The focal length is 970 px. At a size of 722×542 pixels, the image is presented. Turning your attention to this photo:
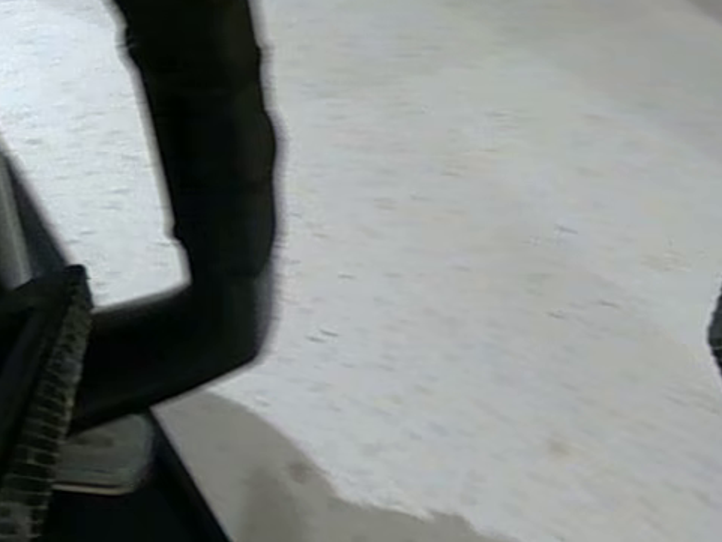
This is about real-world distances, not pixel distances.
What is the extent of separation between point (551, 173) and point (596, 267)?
0.057m

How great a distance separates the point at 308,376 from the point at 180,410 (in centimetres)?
4.1

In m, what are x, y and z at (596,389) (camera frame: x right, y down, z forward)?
(0.075, 0.038, 0.309)

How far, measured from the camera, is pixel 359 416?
0.290m

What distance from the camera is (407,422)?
29.1cm

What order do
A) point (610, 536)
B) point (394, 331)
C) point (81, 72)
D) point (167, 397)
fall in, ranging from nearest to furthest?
point (167, 397) < point (610, 536) < point (394, 331) < point (81, 72)

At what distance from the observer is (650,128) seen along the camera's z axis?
0.428 metres

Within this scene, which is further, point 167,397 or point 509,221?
point 509,221

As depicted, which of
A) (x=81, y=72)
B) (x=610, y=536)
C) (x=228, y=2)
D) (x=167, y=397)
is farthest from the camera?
(x=81, y=72)

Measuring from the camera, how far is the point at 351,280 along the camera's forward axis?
33.6 centimetres

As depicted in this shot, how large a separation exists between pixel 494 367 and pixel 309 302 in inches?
2.55

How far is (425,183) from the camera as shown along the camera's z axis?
38.1 centimetres

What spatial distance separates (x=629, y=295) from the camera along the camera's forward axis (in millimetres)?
345

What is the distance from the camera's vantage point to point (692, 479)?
28.5 centimetres

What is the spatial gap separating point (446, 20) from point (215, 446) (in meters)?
0.280

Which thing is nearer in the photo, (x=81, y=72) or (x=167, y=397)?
(x=167, y=397)

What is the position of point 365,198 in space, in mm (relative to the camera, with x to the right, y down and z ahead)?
(1, -26, 371)

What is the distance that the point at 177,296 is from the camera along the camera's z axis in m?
0.199

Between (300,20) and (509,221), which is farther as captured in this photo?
(300,20)

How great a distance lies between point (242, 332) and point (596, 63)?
321mm

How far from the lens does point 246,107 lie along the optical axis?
0.165 meters

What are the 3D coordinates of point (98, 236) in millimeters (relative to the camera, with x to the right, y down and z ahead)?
(-91, -11, 331)

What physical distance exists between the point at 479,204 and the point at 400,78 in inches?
3.56
